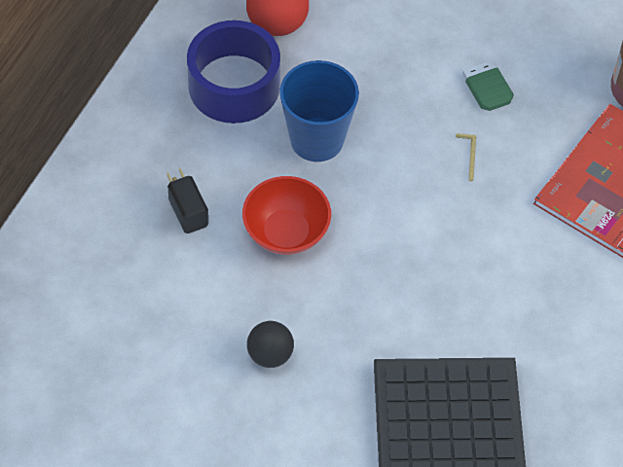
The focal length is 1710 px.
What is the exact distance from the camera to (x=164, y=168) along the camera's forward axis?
1.68 m

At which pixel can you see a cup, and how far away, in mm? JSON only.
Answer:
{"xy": [318, 102], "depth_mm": 1694}

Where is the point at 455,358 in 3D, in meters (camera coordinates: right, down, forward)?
(0.132, 0.115, 1.565)

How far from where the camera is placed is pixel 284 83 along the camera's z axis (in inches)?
64.49

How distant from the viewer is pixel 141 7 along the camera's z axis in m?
2.21

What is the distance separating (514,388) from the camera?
5.082 ft

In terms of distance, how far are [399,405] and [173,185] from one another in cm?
30.6

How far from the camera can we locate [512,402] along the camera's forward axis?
5.059ft

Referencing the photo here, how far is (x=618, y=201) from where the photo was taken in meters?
1.66

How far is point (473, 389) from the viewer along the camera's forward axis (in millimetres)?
1544

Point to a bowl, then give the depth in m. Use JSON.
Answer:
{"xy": [286, 214], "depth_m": 1.651}

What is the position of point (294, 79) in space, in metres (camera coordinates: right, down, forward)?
(-0.017, -0.150, 1.654)

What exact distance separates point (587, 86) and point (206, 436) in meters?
0.55

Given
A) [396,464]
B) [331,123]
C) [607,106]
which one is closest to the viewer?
[396,464]

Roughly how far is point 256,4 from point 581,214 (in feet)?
1.28

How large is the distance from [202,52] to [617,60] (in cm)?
41.6

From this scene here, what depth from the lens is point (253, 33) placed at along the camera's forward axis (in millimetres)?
1713

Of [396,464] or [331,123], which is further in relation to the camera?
[331,123]
